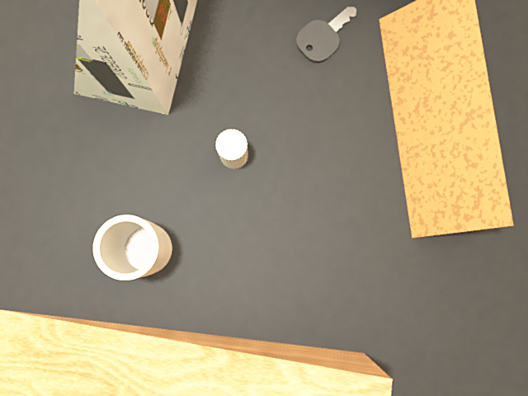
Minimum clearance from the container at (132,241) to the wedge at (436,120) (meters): 0.137
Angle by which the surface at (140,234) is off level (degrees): 1
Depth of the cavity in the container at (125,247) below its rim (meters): 0.046
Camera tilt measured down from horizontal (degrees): 84
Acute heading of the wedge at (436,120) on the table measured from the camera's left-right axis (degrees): 83
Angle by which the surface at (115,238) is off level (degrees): 89
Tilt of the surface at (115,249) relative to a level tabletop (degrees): 89
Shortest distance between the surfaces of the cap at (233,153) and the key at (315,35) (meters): 0.064
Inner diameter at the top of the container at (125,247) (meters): 0.026
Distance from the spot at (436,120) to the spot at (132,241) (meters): 0.183
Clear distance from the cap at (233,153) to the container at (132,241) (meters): 0.050
